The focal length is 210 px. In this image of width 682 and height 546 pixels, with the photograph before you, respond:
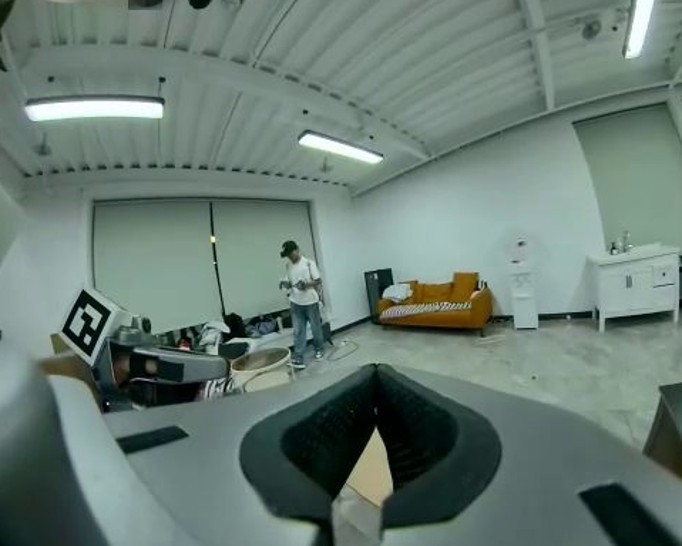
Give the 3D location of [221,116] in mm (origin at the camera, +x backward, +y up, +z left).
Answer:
(-1822, 1565, 1291)

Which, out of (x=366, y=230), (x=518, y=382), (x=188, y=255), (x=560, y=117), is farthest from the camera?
(x=366, y=230)

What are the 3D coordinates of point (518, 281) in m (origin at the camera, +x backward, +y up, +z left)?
(-2.090, -0.130, -2.151)

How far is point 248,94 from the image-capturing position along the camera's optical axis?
1619 millimetres

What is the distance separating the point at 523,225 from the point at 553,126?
1.443 meters

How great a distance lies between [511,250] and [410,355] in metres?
1.842

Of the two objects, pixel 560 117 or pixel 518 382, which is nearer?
pixel 518 382

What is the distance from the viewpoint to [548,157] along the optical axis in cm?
174.1

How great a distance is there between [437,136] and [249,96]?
98.92 inches

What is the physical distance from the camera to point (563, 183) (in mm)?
1672

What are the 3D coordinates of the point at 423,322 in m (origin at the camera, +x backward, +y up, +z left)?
(-2.949, -0.742, -1.184)

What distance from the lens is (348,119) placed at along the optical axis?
1.975 metres

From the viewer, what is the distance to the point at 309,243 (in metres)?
4.093

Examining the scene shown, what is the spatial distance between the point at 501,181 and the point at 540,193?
0.552 m

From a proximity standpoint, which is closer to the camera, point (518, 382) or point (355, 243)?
point (518, 382)

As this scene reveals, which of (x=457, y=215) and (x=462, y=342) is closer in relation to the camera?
(x=462, y=342)

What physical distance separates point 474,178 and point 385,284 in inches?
93.24

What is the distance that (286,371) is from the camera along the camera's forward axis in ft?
7.209

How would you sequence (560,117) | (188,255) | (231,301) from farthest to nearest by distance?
(231,301), (188,255), (560,117)

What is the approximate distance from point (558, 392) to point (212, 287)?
410.5cm

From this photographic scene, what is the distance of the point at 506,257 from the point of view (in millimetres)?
2418

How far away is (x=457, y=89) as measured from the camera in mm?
1641

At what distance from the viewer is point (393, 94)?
1.806 m
